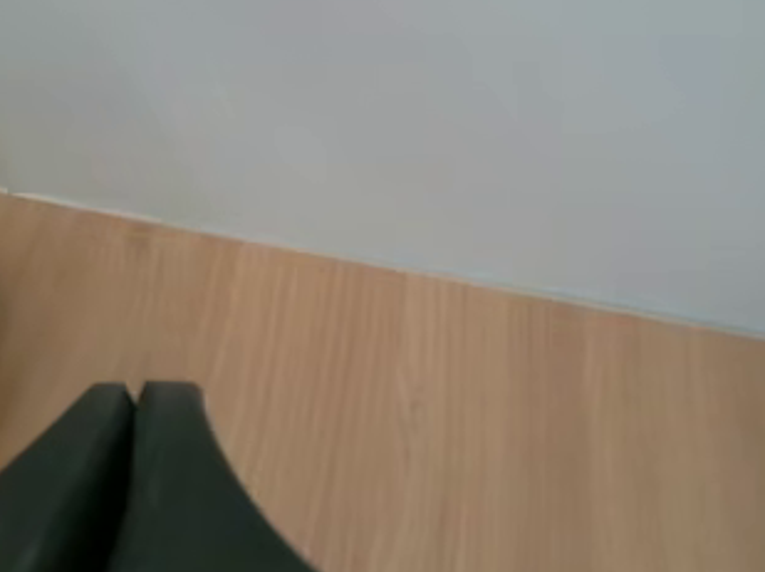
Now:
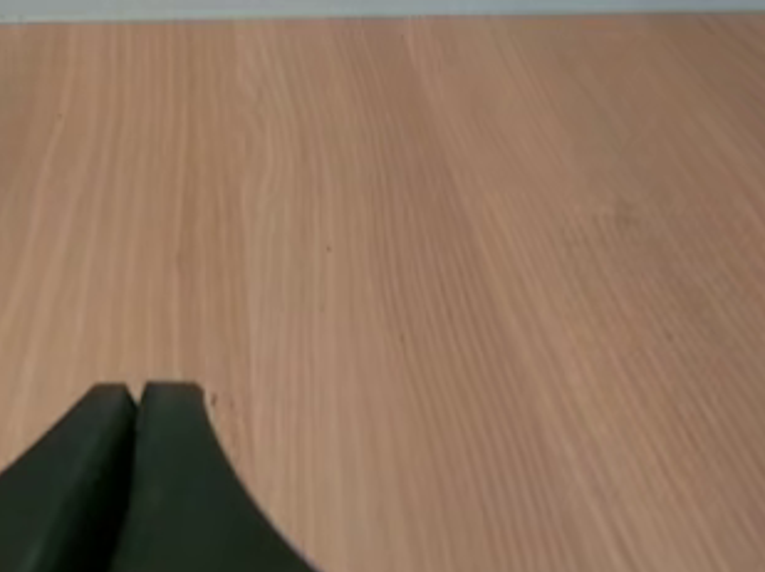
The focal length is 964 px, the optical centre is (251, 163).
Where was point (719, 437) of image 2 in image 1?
out of view
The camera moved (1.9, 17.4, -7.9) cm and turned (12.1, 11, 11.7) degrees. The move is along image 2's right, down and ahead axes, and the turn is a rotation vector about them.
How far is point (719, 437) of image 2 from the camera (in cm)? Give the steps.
Match in image 1: out of view, so can't triangulate
Depth by eye ≈ 27.2 cm
